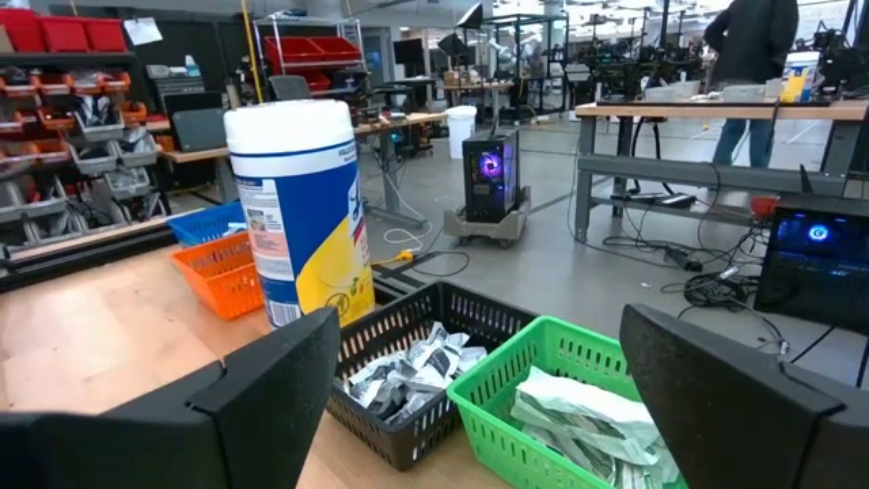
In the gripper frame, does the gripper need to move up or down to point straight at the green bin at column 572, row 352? Down.
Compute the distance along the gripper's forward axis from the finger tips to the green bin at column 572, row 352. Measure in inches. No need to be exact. ~7 in.
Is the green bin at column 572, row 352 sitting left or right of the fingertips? Right.
